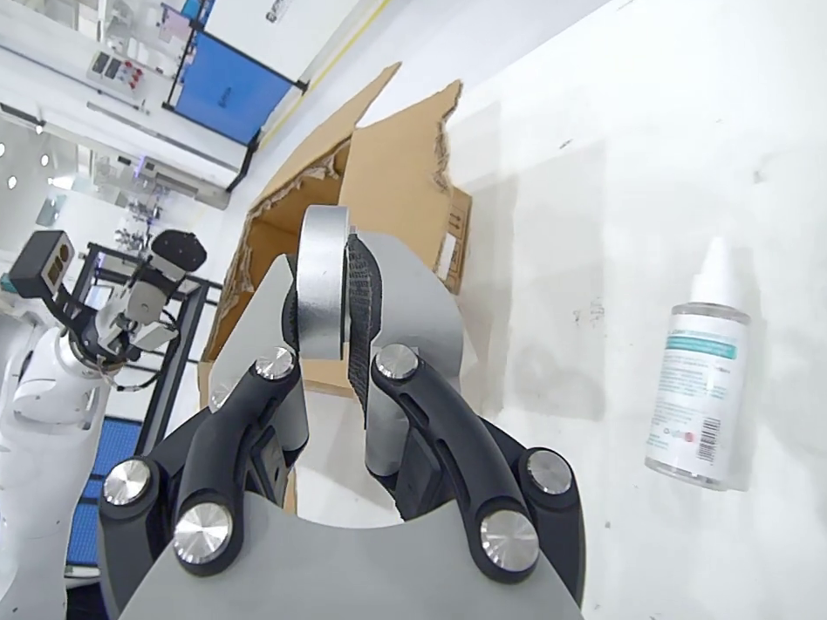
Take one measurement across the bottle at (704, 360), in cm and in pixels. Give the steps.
Real size ≈ 4.2 cm
Endpoints: (664, 354), (745, 368)
Apparent size = √((745 − 664)² + (368 − 354)²) = 82 px
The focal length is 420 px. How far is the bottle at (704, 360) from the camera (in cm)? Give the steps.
Depth = focal length × real size / apparent size = 420 × 4.2 / 82 = 21.5 cm
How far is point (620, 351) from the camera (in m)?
0.282
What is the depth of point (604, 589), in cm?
23.9
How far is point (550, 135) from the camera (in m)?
0.402
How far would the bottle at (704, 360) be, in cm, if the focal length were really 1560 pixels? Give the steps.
Depth = focal length × real size / apparent size = 1560 × 4.2 / 82 = 79.9 cm
